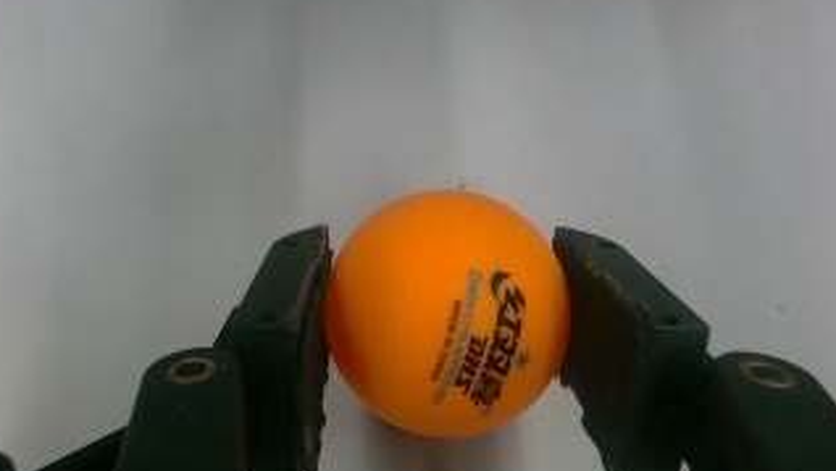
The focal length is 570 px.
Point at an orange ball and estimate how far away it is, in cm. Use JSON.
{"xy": [448, 296], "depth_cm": 6.7}
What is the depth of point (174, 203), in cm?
14.2
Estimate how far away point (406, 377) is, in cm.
6.8
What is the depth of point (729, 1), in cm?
15.1
